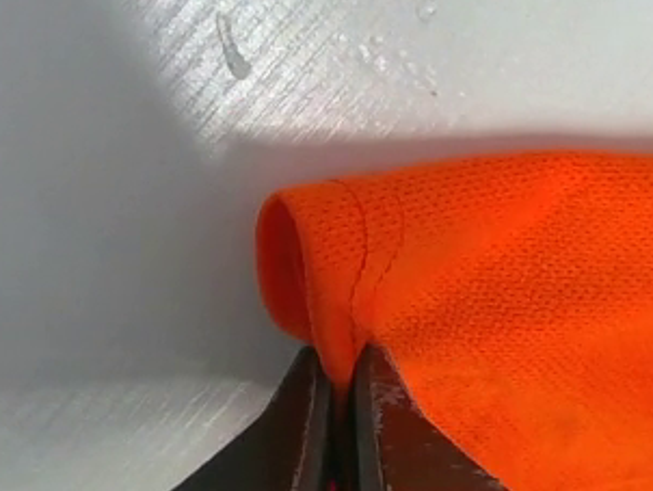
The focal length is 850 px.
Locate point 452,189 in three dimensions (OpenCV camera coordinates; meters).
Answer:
(0.021, -0.009, 0.138)

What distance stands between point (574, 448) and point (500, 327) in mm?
43

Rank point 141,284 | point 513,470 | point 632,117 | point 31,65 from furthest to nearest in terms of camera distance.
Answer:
1. point 513,470
2. point 632,117
3. point 141,284
4. point 31,65

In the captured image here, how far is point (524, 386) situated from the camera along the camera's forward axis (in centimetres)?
16.2

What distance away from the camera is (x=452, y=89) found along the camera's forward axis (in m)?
0.132

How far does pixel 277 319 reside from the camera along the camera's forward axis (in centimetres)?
13.9

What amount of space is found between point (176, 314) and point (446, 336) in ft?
0.158

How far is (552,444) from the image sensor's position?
0.572 ft

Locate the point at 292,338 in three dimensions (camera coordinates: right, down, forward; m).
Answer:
(-0.006, 0.016, 0.145)

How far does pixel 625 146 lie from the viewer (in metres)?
0.153

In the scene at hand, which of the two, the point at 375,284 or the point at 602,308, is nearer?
the point at 375,284

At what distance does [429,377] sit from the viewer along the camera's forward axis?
6.03 inches

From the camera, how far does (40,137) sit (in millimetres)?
112

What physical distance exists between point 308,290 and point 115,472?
1.88 inches

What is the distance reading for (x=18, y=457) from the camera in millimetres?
136

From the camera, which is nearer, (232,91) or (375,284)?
(232,91)

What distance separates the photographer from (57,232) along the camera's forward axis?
0.119m

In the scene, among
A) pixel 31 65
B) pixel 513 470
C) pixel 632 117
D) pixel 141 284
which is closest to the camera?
pixel 31 65

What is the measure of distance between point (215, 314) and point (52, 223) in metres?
0.031

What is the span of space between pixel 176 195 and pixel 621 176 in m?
0.079

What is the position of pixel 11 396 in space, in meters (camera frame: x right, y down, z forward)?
(-0.048, 0.023, 0.130)

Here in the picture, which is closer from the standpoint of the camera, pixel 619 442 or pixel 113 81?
pixel 113 81

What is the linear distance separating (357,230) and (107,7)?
0.163 feet
